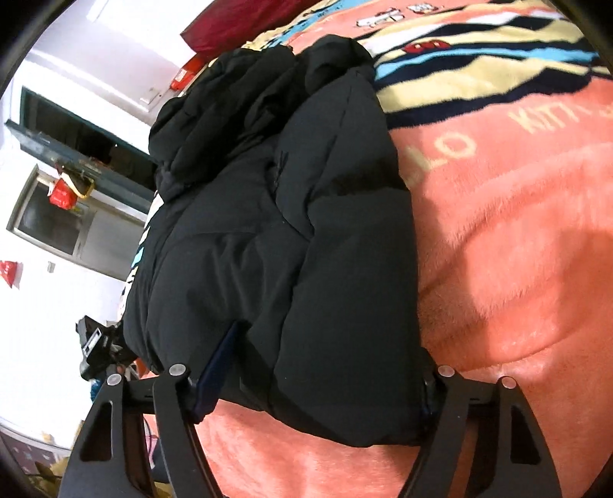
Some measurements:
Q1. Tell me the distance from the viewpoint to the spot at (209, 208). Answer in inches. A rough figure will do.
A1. Estimated at 7 in.

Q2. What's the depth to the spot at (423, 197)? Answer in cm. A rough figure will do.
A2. Approximately 11 cm.

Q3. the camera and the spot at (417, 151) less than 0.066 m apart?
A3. no

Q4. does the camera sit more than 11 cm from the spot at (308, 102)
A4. yes

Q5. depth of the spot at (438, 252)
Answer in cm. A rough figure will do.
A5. Roughly 9 cm from the viewpoint.

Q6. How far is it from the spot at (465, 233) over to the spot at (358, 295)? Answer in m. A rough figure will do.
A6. Around 0.06 m, point to point.

